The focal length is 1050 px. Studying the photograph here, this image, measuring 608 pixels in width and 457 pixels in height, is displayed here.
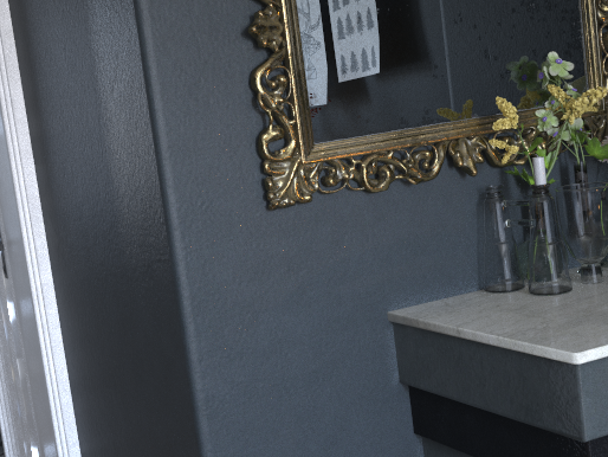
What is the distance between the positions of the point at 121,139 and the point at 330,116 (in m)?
0.48

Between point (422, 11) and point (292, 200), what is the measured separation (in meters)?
0.55

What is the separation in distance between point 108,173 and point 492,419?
1.05 m

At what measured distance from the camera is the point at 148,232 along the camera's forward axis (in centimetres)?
233

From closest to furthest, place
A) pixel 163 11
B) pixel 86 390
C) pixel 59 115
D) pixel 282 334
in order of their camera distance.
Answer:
pixel 163 11, pixel 282 334, pixel 59 115, pixel 86 390

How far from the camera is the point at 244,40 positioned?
7.43 ft

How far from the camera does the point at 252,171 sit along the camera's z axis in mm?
2289

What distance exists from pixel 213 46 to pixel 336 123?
331mm

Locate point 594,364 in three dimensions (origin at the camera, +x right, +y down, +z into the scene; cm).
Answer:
(52, 25, 197)

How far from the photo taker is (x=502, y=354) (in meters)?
2.14

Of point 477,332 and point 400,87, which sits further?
point 400,87

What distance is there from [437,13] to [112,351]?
46.6 inches

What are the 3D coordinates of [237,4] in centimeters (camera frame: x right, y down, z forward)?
(-14, -48, 225)

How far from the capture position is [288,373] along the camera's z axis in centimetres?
235

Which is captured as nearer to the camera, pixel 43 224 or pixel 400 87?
pixel 400 87

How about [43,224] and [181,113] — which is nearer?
[181,113]

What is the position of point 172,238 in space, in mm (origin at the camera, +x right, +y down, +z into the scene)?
(-280, 21, 2211)

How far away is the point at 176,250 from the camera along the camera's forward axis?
87.1 inches

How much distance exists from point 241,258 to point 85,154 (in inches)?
24.3

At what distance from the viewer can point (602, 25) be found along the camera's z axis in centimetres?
269

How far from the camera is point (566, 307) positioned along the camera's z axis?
2307mm

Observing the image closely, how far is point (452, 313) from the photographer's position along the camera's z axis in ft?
7.81

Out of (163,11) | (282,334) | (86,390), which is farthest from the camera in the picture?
(86,390)
